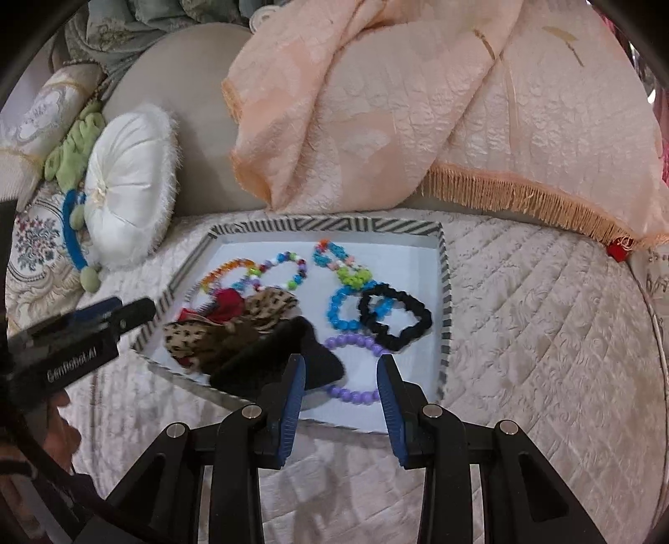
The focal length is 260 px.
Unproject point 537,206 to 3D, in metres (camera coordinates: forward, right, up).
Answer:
(0.266, 0.284, 0.128)

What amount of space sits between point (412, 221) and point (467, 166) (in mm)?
112

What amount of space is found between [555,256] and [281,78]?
0.448 m

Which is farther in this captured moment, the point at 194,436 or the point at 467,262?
the point at 467,262

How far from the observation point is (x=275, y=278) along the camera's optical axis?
305 millimetres

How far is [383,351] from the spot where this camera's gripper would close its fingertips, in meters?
0.097

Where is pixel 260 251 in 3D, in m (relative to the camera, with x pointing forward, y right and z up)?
(0.347, -0.107, 0.063)

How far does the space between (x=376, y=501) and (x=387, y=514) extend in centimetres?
1.3

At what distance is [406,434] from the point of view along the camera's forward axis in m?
0.070

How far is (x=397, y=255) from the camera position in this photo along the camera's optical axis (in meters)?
0.295

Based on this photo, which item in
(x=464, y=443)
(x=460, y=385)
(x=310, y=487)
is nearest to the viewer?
(x=464, y=443)

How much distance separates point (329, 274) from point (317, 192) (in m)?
0.160

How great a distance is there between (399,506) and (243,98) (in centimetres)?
55.6

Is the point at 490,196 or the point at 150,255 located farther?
the point at 150,255

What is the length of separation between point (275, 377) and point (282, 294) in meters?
0.098

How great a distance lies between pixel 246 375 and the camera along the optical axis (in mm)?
186

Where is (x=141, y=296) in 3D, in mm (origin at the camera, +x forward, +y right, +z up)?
(357, -340, 1)

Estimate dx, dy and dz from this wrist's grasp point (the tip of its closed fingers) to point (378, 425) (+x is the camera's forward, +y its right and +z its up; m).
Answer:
(0.051, 0.032, -0.063)

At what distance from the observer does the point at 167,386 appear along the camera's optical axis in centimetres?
23.4

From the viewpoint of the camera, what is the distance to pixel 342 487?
153mm

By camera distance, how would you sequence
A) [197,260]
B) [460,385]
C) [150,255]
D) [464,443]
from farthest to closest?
1. [150,255]
2. [197,260]
3. [460,385]
4. [464,443]

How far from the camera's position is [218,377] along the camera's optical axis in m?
0.184

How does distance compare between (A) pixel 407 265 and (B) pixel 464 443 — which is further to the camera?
(A) pixel 407 265

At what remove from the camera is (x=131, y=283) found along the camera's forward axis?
39.3 centimetres

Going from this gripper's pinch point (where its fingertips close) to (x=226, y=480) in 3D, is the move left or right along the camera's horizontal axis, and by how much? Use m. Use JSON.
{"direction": "left", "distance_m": 0.028}

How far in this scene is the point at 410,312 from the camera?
0.242 m

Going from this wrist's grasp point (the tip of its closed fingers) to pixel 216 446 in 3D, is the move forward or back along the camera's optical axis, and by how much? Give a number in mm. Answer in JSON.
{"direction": "back", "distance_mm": 70}
